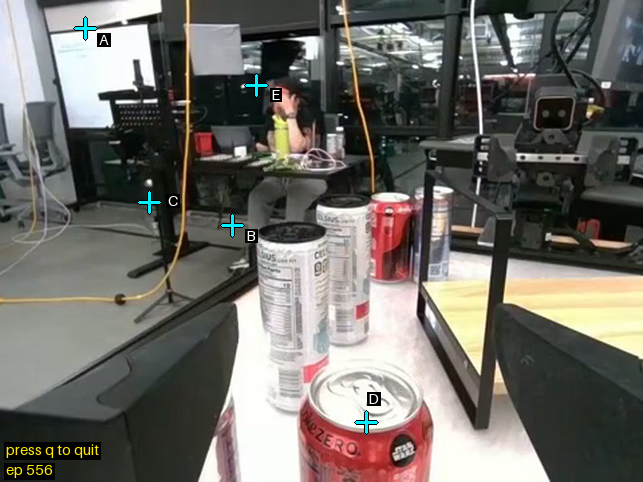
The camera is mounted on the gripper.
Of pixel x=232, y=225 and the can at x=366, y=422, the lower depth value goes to the can at x=366, y=422.
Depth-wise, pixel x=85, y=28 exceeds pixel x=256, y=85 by 59 cm.
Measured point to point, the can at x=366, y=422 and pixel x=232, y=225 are 396 cm apart.
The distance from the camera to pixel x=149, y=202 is 461 cm.
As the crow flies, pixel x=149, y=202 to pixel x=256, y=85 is 185 cm.
